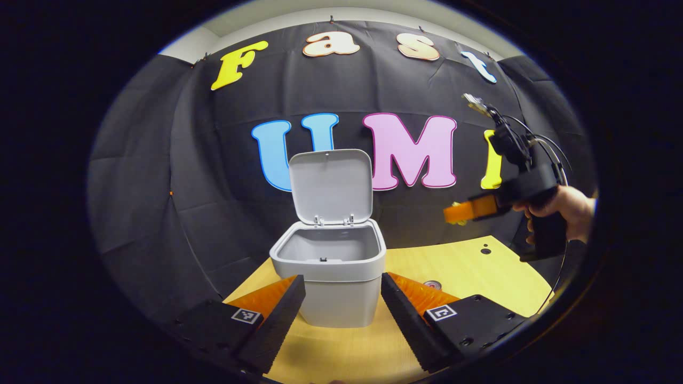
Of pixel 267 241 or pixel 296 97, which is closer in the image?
pixel 296 97

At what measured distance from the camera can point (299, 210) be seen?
1.376 feet

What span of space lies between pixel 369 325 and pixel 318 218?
0.364 m

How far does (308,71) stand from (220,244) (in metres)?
0.957

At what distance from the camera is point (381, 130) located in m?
0.531

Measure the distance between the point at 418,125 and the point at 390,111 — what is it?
10.9 centimetres

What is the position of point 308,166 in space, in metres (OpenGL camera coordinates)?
(-0.075, 0.082, -0.380)

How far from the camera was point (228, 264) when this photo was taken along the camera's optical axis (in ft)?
2.298

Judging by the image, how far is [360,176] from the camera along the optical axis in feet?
1.285

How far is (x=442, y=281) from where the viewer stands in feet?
1.516

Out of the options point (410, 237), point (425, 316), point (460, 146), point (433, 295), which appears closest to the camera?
point (425, 316)

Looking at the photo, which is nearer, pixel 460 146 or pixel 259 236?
pixel 460 146

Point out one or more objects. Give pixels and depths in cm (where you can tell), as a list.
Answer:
- wooden table (480, 272)
- grey bin (336, 298): 25.9 cm

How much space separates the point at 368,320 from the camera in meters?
0.305

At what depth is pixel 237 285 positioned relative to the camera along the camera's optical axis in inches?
28.76

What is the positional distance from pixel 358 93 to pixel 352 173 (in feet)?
1.191

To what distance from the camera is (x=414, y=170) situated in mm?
567

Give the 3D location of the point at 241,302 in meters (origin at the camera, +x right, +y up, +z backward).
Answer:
(-0.066, -0.079, -0.078)
